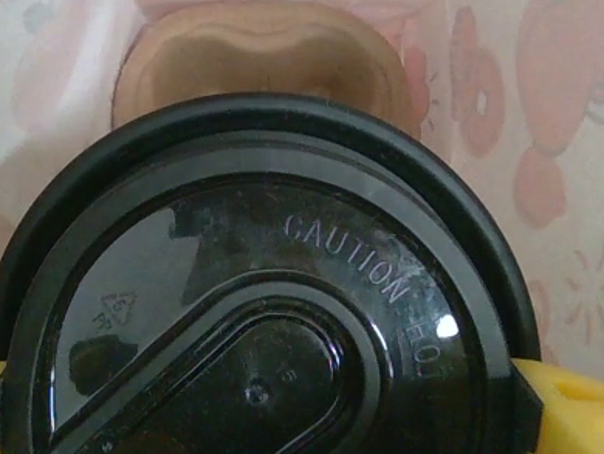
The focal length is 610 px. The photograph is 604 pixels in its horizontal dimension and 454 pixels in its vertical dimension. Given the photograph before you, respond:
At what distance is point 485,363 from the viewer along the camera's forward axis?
87mm

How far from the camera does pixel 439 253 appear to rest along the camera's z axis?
87 mm

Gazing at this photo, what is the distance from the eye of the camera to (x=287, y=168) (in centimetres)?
8.5

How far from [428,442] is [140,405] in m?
0.040

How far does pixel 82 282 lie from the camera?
3.33 inches

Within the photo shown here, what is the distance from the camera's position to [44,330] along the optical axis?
8.3 centimetres

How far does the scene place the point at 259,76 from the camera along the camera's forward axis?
0.714 ft

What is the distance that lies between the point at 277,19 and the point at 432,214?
0.150 metres

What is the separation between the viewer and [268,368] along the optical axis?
87 mm

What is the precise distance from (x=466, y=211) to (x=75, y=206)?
0.060 m

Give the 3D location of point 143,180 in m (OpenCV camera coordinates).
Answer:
(-0.022, -0.006, 0.083)

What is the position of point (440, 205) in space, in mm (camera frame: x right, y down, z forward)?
(21, -3, 96)

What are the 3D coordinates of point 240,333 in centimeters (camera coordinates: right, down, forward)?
(-0.9, 1.5, 8.6)

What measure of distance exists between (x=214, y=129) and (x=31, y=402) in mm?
47

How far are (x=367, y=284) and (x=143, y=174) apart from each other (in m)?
0.035

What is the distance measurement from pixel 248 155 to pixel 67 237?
0.091 ft

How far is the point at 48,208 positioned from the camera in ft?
0.296

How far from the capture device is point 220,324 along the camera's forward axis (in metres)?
0.085
